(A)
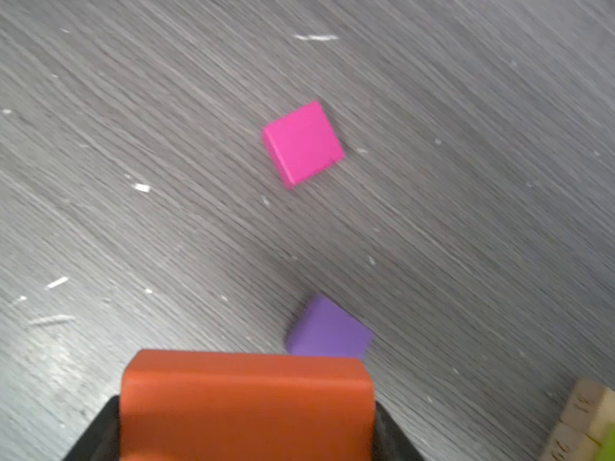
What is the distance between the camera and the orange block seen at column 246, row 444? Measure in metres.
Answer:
0.081 m
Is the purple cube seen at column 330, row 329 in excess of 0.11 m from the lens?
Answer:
Yes
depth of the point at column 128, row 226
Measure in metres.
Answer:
0.160 m
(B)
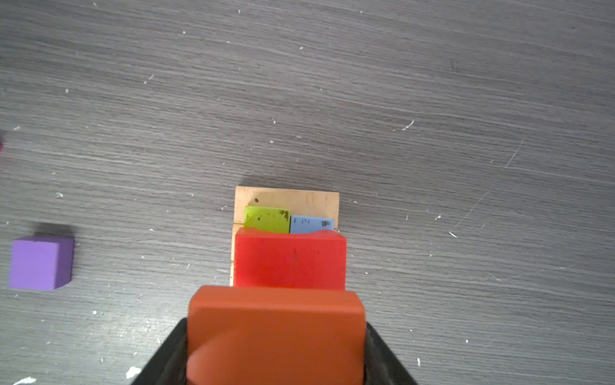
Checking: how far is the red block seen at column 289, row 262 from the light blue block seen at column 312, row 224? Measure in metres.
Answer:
0.039 m
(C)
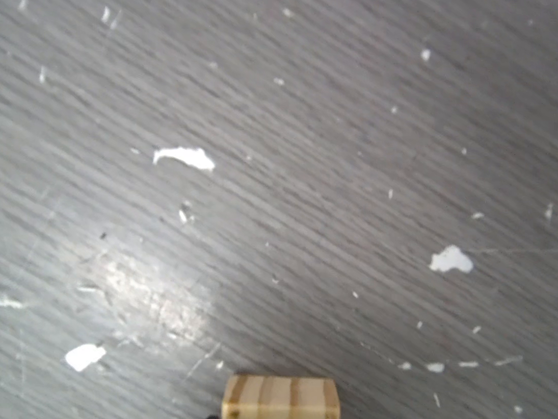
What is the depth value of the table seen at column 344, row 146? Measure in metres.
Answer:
0.087 m
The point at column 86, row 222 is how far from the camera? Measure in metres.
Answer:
0.092 m
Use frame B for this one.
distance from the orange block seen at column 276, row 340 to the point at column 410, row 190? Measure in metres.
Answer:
0.158 m
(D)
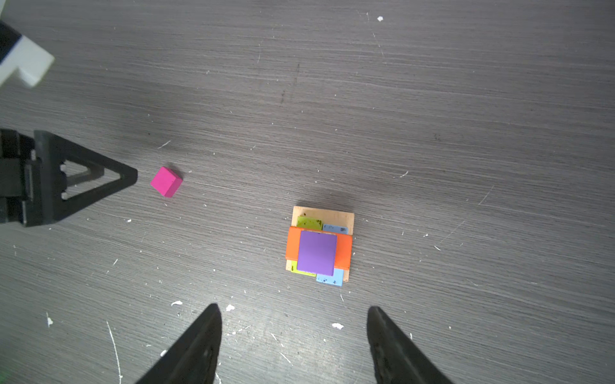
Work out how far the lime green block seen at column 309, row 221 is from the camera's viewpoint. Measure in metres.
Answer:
0.250 m
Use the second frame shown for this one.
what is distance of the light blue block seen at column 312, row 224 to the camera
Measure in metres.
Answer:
0.161 m
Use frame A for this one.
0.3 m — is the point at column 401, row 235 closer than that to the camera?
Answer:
Yes
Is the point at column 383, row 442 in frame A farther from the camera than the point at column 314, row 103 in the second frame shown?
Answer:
No
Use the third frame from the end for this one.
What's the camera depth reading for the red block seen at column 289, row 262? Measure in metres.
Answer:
0.127 m
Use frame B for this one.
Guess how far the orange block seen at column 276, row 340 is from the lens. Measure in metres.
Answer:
0.081 m
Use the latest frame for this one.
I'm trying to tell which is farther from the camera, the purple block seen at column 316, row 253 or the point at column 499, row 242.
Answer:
The point at column 499, row 242
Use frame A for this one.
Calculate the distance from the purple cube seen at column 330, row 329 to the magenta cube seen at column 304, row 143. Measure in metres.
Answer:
0.081 m
